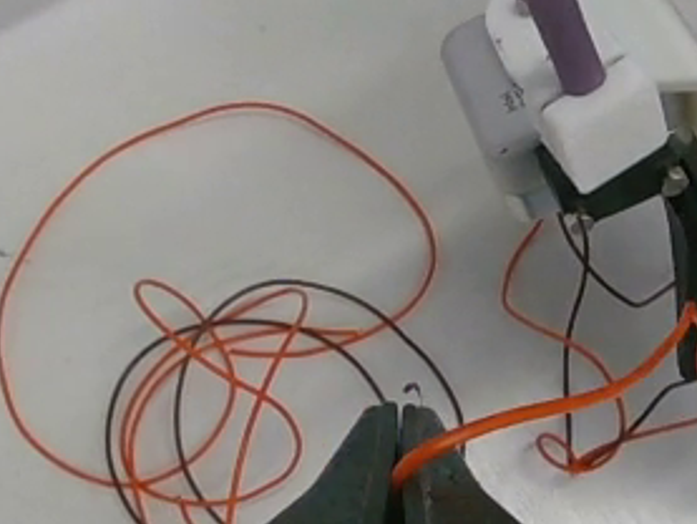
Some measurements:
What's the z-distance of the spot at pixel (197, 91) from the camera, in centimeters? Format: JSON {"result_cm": 40.2}
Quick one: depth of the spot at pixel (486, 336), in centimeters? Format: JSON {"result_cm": 36.2}
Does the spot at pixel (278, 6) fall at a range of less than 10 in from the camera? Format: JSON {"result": false}
